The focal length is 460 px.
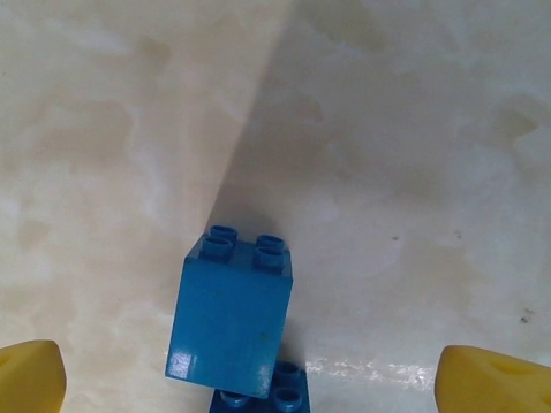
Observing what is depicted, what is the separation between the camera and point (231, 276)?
0.421ft

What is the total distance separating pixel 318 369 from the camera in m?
0.167

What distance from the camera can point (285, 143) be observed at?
0.503ft

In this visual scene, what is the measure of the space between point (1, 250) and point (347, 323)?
5.10 inches

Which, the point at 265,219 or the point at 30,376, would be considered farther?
the point at 265,219

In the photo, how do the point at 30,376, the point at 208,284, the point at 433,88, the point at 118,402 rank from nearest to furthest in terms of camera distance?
the point at 30,376 < the point at 208,284 < the point at 433,88 < the point at 118,402

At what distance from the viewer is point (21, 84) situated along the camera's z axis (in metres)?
0.151

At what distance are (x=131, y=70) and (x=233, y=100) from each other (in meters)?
0.036

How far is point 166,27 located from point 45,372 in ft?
0.365

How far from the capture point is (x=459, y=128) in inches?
5.97

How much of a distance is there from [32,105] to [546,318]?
0.635ft

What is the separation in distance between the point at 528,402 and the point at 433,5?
0.120 m

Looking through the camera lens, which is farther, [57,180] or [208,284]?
[57,180]

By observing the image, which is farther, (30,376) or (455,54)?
(455,54)

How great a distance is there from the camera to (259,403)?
0.465 feet

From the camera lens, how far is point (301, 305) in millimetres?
163

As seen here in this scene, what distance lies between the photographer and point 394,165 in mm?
154

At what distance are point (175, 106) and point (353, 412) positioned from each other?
128mm

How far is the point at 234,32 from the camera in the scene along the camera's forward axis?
14.7cm

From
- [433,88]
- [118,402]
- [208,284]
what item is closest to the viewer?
[208,284]

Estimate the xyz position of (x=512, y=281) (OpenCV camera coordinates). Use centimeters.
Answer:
(8.1, 2.6, 16.0)

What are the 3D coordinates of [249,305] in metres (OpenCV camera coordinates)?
(-0.008, 0.028, 0.130)

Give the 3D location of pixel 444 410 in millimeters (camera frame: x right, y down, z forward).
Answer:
(35, 42, 95)
